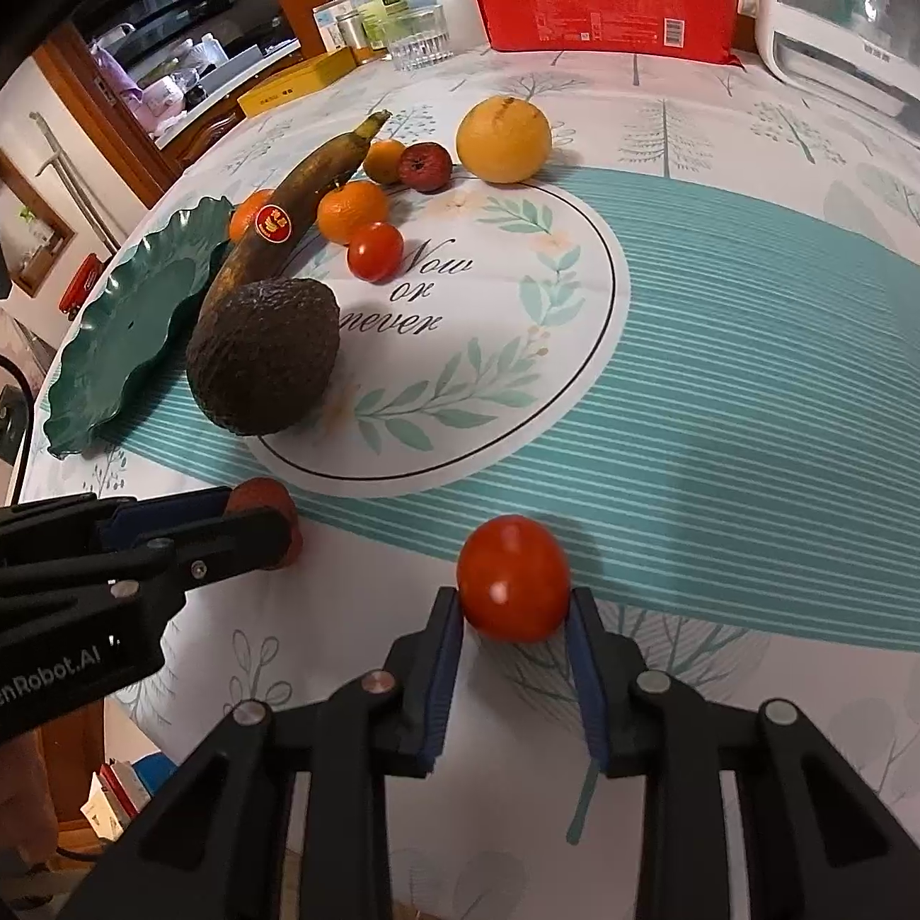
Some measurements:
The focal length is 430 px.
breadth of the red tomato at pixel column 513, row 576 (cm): 3.1
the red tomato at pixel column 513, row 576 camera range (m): 0.109
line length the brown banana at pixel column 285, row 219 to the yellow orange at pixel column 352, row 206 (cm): 4.2
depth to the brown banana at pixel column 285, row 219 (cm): 17.9
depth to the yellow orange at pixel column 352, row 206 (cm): 17.9
